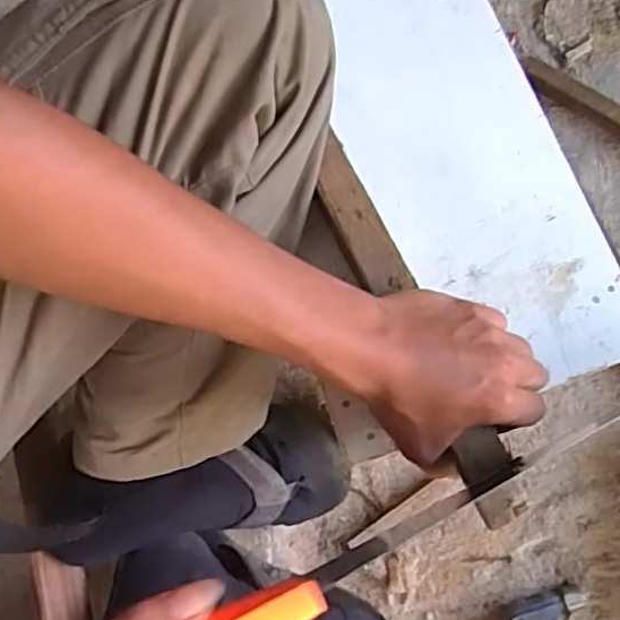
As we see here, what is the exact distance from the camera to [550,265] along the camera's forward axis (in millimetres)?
472

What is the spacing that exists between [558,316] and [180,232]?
282 mm

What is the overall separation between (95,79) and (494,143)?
287 mm

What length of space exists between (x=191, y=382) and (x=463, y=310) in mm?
198

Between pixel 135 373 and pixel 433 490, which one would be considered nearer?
pixel 135 373

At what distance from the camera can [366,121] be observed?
510 mm

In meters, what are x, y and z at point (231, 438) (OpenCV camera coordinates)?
(-0.061, 0.102, 0.566)

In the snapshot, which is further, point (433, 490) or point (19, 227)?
point (433, 490)

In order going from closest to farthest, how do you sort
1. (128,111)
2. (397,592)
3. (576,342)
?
(128,111)
(576,342)
(397,592)

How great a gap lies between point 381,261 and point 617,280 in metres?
0.174

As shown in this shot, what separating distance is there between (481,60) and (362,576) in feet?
1.643

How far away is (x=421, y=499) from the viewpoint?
0.690 m

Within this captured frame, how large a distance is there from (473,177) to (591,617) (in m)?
0.462

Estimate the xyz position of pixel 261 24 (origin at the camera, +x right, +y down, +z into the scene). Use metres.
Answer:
(-0.023, -0.141, 0.337)

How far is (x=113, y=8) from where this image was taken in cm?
33.6

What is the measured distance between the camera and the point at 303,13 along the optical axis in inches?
13.49

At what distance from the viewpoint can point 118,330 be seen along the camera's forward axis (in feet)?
1.426

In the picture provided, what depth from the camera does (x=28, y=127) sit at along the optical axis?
0.261 metres

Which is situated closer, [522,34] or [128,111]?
[128,111]

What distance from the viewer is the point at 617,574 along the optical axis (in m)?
0.668

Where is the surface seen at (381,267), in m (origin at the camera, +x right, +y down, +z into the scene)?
(0.046, -0.027, 0.435)

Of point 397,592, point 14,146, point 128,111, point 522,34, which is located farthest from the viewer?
point 522,34

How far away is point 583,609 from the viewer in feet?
2.191
